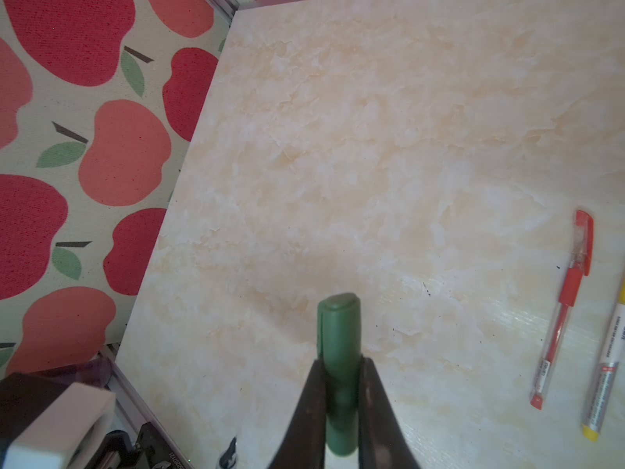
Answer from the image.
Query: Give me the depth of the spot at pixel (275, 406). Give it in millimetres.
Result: 354
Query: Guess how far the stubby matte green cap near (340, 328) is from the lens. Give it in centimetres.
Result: 8.1
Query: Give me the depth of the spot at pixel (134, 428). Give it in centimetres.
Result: 50.3
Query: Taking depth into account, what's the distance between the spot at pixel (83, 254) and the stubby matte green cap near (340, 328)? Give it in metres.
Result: 0.623
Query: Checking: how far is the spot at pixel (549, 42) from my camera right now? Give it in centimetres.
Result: 23.5
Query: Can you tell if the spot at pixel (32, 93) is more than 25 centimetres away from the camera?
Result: yes
